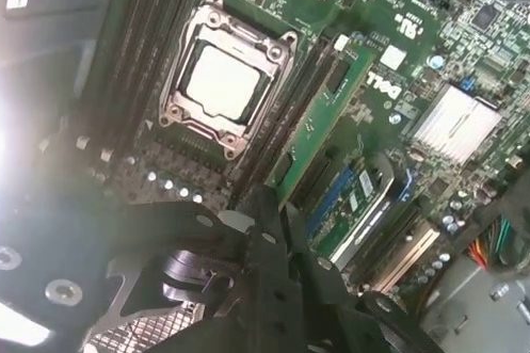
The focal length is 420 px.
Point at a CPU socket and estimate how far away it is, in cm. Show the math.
Location: (230, 69)
Endpoints: (192, 129), (250, 27)
Apparent size = sqrt((250 - 192)**2 + (129 - 27)**2) = 117 px
Actual size ~ 8.2 cm
Depth = focal length * actual size / apparent size = 420 * 8.2 / 117 = 29.4 cm
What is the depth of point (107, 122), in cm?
32.7
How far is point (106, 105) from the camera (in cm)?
32.0
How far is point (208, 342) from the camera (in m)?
0.085
